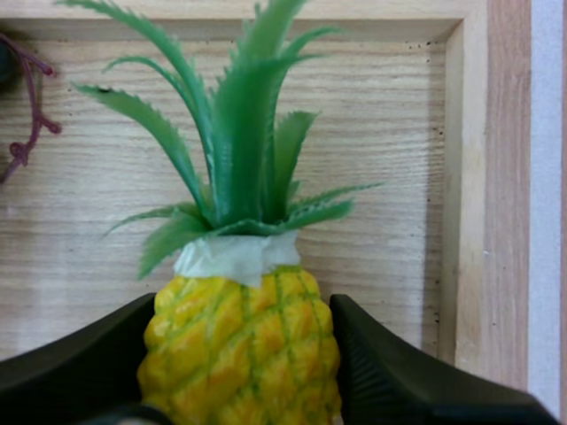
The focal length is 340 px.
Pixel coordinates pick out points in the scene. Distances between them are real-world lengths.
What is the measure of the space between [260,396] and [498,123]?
0.132m

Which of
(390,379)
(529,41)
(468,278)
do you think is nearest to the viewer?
(390,379)

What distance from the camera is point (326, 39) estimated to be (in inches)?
5.12

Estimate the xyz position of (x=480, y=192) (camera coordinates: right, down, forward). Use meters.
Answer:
(0.064, -0.008, 0.112)

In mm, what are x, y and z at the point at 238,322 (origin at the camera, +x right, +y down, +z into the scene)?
(-11, 25, 79)

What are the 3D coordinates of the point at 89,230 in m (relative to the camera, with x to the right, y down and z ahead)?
(-0.081, 0.006, 0.138)

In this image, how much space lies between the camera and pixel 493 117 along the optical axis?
13.5 centimetres

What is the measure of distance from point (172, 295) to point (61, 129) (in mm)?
99

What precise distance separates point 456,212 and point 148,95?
4.89 inches

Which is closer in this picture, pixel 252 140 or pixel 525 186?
pixel 252 140

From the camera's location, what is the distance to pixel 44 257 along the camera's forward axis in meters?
0.140

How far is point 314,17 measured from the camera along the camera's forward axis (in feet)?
0.387

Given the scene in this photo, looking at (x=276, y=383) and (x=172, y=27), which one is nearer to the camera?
(x=276, y=383)

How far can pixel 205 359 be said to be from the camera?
7.6 centimetres

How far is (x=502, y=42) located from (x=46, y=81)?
0.184m

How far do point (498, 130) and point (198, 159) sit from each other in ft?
0.391

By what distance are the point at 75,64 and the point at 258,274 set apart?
0.122 meters

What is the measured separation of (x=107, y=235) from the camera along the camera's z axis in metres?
0.138

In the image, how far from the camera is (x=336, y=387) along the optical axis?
0.093 m

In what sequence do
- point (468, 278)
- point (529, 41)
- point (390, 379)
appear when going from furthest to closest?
point (529, 41), point (468, 278), point (390, 379)

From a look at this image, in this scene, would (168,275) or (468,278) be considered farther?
(168,275)

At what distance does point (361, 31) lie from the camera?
12.4 centimetres

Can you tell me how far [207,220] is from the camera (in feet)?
0.291
